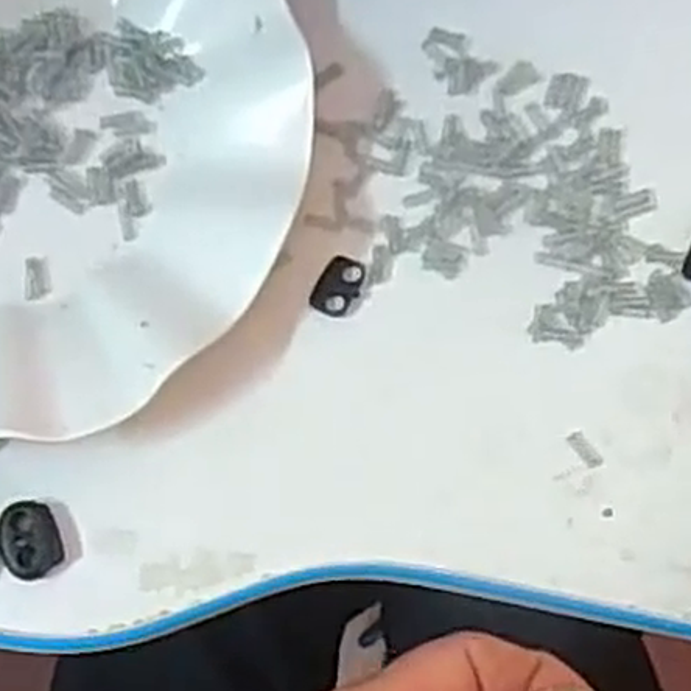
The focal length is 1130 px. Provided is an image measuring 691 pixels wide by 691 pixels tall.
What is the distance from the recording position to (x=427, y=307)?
0.33 m

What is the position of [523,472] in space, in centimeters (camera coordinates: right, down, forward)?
(5.0, 3.6, 32.3)

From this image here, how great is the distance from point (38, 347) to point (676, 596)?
0.19m

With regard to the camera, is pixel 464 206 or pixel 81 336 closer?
pixel 81 336

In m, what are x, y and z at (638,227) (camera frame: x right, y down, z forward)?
(0.085, -0.034, 0.344)

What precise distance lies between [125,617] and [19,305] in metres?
0.09

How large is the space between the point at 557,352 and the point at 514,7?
0.11 metres

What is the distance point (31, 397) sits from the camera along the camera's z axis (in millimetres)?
298

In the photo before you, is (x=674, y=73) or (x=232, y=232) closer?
(x=232, y=232)

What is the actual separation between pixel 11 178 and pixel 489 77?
14.6cm

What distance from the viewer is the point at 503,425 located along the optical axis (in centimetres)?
32.6

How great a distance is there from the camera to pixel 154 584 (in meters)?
0.30

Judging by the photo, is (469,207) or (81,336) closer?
(81,336)

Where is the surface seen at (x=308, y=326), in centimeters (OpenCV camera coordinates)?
(-1.1, -0.5, 32.9)

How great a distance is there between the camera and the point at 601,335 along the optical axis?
0.33 meters

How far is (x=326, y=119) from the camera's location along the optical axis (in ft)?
1.14

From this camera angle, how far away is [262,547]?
1.026ft

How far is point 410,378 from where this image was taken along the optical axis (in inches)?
12.91

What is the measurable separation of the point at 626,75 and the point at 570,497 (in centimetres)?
13.1

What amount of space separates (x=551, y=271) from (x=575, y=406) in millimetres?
41

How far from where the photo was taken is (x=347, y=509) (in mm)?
318
